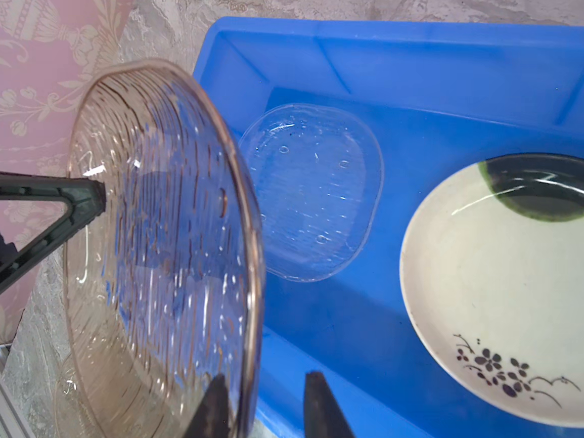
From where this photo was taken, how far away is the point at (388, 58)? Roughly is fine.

around 229 millimeters

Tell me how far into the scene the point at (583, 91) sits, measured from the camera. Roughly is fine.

around 196 millimeters

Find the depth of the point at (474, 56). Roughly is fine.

around 197 millimeters

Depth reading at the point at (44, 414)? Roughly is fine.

around 465 millimeters

